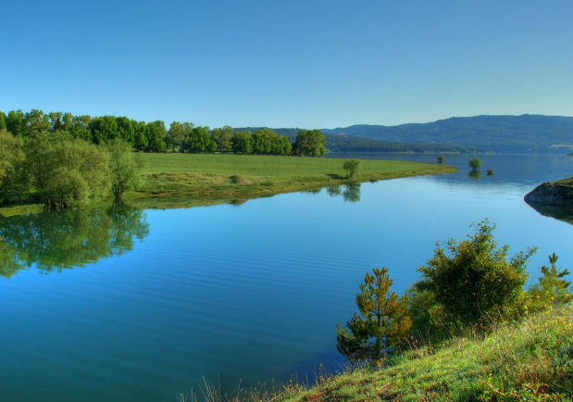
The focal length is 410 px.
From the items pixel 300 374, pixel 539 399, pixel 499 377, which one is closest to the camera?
pixel 539 399

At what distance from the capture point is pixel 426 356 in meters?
9.30

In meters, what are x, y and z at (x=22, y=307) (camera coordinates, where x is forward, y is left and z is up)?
(15.23, 10.60, -4.27)

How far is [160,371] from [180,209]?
110ft

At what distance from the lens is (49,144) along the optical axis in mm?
42902

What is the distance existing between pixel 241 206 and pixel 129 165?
51.4 feet

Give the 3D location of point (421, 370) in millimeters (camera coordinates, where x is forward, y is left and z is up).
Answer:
(7942, -2461, -3150)

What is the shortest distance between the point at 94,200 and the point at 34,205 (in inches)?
257

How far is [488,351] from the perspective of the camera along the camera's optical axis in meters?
7.81

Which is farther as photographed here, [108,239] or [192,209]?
[192,209]

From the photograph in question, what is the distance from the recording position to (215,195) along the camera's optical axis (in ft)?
185

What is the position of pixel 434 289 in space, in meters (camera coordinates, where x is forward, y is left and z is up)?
(12.59, -4.28, -2.59)

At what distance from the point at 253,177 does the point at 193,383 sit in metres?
64.0

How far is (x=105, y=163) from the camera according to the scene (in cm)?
4482

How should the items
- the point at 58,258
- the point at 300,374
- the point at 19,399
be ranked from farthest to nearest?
1. the point at 58,258
2. the point at 300,374
3. the point at 19,399

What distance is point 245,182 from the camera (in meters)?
67.5

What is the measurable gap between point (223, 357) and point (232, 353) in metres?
0.35

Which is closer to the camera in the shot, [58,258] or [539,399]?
[539,399]

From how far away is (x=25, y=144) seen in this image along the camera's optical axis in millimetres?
45474

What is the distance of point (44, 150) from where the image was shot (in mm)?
41566

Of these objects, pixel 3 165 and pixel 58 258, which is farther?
pixel 3 165

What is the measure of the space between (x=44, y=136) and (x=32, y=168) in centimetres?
477

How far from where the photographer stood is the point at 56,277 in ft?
63.6
